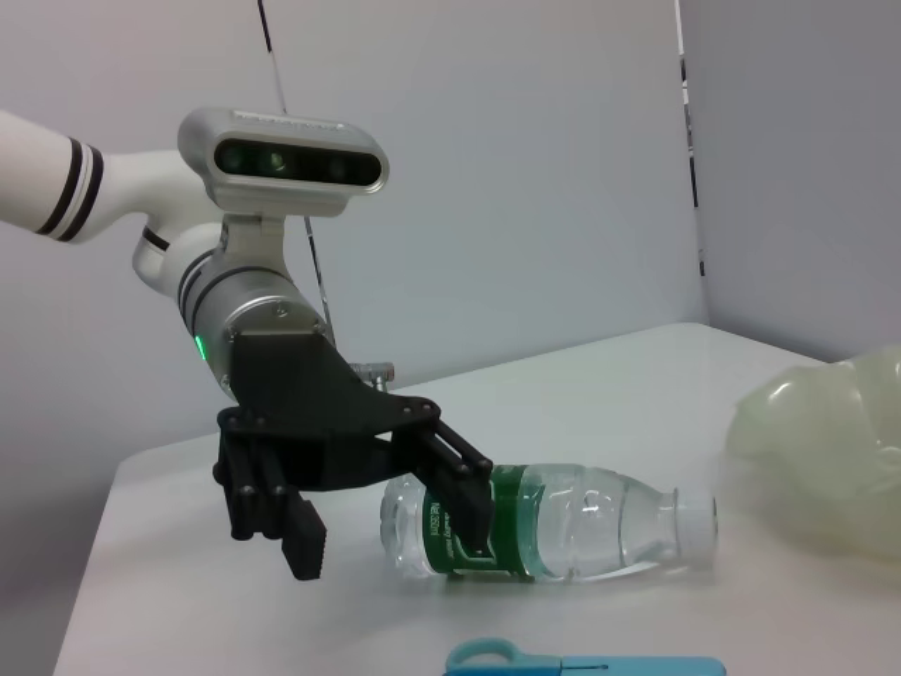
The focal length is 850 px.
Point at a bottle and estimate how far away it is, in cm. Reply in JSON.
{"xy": [570, 521], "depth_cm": 44.2}
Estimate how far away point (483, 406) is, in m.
0.775
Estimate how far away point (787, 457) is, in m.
0.501
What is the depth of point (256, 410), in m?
0.346
